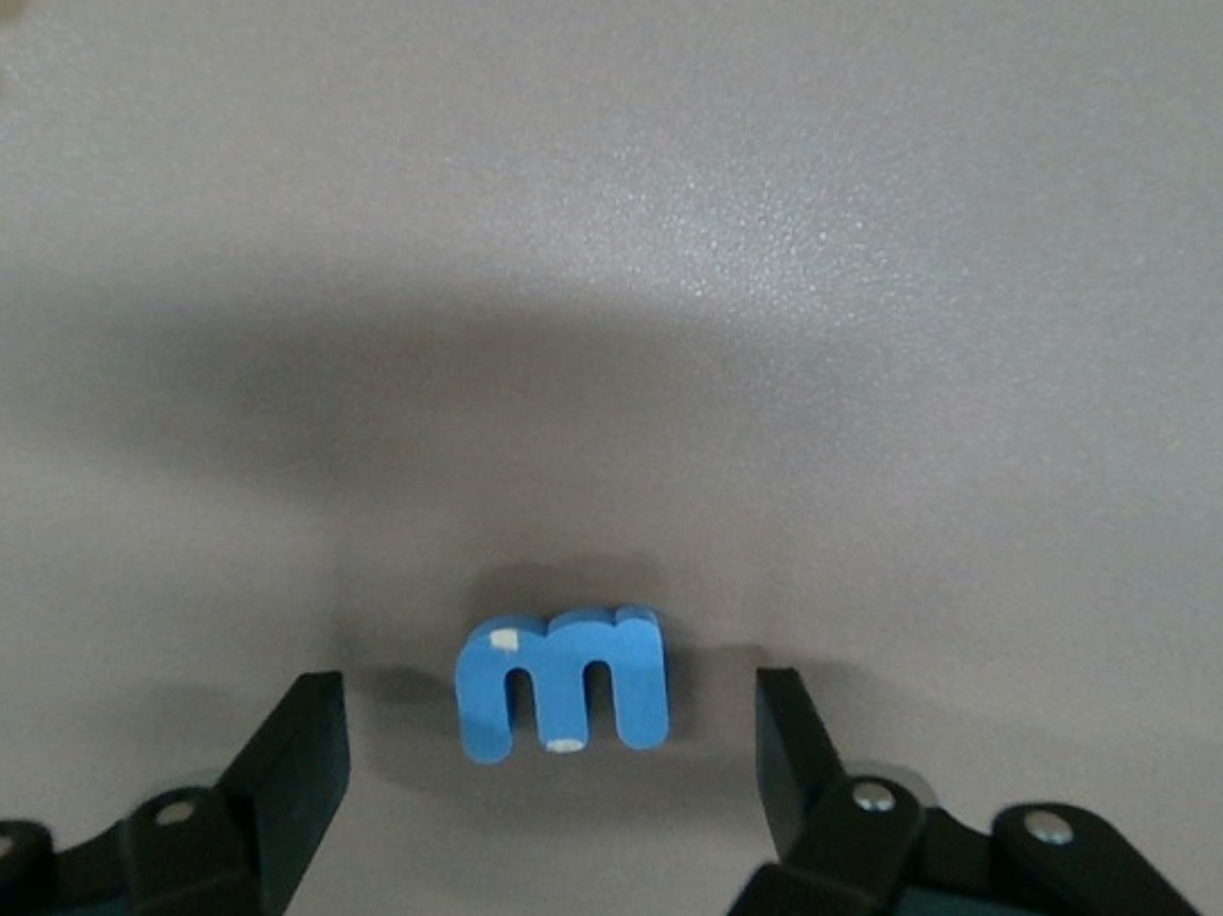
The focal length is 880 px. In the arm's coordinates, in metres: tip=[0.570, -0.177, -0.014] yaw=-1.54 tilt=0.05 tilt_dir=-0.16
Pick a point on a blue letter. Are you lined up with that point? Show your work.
Blue letter: at (553, 653)
Going straight down, the gripper lands at: (549, 716)
Gap right in the image ≈ 0.002 m
Gap up in the image ≈ 0.018 m
Image right, in the arm's axes = (cos(yaw), sin(yaw)) = (cos(-1.54), sin(-1.54)) = (0.031, -1.000)
Image up, in the arm's axes = (-sin(yaw), cos(yaw)) = (1.000, 0.031)
Move = gap right × image right + gap up × image up = 0.002 × (0.031, -1.000) + 0.018 × (1.000, 0.031) = (0.018, -0.001) m
Goal = tip + move = (0.570, -0.177) + (0.018, -0.001) = (0.588, -0.178) m
Distance to move = √(0.018² + (-0.001)²) = 0.018 m
Lined up (within 0.02 m)? 0.018 < 0.02, so yes
